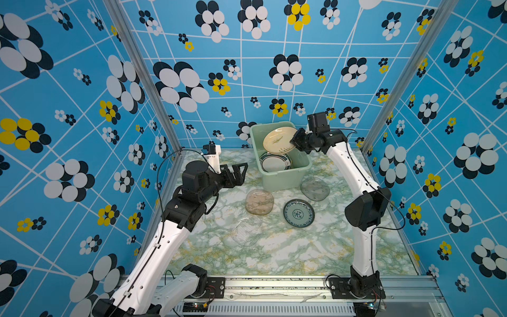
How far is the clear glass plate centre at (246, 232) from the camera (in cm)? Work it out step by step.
True span: about 12.4 cm
Edges: (237, 222), (256, 241)
Span in the image = sqrt((256 - 237)^2 + (241 - 222)^2) = 27 px
Focal length: about 190 px
Depth = focal length * true span / span in the image = 190 * 12.4 / 27 = 87.3 cm
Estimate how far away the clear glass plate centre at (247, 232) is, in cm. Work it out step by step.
True span: about 12.4 cm
Edges: (237, 241), (257, 222)
Span in the image = sqrt((257 - 237)^2 + (241 - 222)^2) = 28 px
Depth = focal length * true span / span in the image = 190 * 12.4 / 28 = 84.1 cm
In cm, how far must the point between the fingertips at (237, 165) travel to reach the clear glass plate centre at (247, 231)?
36.6
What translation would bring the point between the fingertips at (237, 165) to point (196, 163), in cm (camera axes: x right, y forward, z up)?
-8.7, -17.7, 0.5
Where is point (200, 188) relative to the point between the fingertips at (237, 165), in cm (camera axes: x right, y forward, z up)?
-7.8, -17.9, -6.2
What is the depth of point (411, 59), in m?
0.839
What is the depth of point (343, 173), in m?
0.601
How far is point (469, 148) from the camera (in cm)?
64.4
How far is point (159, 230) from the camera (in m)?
0.450
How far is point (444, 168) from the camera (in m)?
0.730
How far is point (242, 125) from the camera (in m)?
1.141
